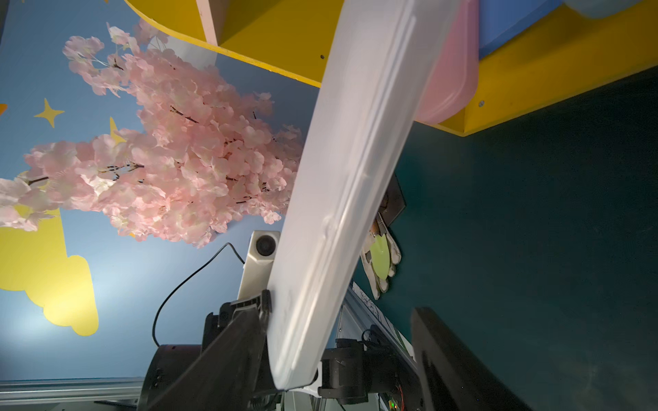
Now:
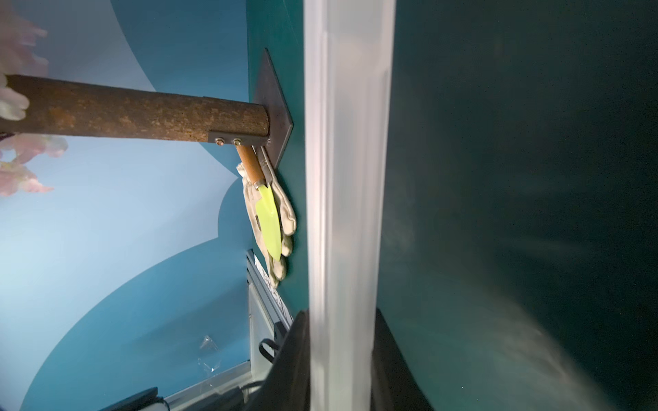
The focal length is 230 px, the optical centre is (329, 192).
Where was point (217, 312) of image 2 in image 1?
hidden
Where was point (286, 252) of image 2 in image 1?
[392, 274]
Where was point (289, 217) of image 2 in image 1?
[397, 253]
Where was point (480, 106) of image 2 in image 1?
[486, 221]
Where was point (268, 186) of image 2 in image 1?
[383, 235]
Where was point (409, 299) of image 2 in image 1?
[461, 287]
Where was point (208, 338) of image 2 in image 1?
hidden
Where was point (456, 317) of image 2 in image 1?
[478, 291]
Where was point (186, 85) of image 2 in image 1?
hidden
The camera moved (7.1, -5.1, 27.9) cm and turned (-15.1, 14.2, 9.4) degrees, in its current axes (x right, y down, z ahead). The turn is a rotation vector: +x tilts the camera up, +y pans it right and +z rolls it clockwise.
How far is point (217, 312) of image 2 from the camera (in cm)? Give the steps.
Match in image 1: hidden, so can't triangulate
Depth by eye ≈ 56.0 cm
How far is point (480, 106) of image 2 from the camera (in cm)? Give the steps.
Match in image 1: (486, 221)
Lens distortion: small
With the camera's turn undone = (486, 221) rotated by (15.1, -14.2, -9.4) degrees = (412, 141)
Disparity in x = 412 - 480 = -68 px
Pixels from centre = 412 - 329 = 83 px
Depth = (focal length * move right - pixels from centre * move ahead) / disparity = (230 * 7.1 - 83 * 27.9) / (-68) = (1633 - 2315.7) / (-68) = -682.7 / (-68) = 10.0 cm
